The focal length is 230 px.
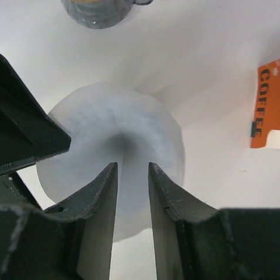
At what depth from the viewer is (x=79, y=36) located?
34.5 cm

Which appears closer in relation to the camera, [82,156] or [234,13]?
[82,156]

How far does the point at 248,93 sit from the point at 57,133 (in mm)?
311

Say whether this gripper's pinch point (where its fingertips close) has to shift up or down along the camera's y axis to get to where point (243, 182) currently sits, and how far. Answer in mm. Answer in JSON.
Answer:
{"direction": "down", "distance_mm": 52}

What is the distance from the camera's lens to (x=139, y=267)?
38.4cm

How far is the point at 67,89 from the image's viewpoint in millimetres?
353

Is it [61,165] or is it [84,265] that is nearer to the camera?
[84,265]

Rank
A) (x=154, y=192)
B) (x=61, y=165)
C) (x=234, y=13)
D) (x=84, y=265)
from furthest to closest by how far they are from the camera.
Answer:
1. (x=234, y=13)
2. (x=61, y=165)
3. (x=154, y=192)
4. (x=84, y=265)

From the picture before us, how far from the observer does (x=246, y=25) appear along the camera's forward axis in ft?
1.145

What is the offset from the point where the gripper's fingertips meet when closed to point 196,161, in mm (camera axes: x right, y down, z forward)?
(95, 16, 218)

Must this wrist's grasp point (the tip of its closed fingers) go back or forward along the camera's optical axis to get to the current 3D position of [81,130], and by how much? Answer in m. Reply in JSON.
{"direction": "forward", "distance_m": 0.022}

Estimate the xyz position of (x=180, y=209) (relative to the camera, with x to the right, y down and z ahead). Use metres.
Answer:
(0.013, 0.022, 0.074)

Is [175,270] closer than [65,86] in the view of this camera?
Yes

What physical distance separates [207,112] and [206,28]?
12.7cm

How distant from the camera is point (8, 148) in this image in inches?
4.72

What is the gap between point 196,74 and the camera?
354 mm

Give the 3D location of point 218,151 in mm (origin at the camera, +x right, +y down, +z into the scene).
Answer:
(126, 18, 366)

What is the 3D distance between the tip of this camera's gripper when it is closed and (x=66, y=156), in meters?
0.060

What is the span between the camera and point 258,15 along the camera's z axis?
13.70 inches

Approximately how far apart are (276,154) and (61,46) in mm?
380

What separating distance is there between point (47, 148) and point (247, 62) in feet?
1.090

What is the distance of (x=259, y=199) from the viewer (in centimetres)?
37.5

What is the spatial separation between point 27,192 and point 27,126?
0.279m

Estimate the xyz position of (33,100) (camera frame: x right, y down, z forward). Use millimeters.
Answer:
(-64, -24, 135)

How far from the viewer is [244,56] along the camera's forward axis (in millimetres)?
353

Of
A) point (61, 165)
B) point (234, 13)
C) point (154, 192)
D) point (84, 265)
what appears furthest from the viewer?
point (234, 13)

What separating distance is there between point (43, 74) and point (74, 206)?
1.066 feet
